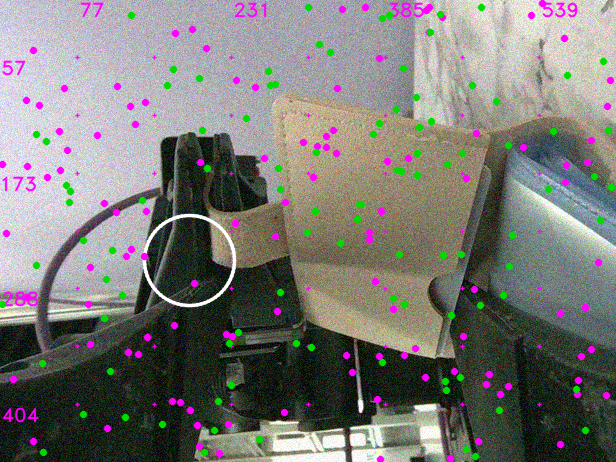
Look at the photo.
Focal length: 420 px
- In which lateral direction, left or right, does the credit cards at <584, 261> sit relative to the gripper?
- right
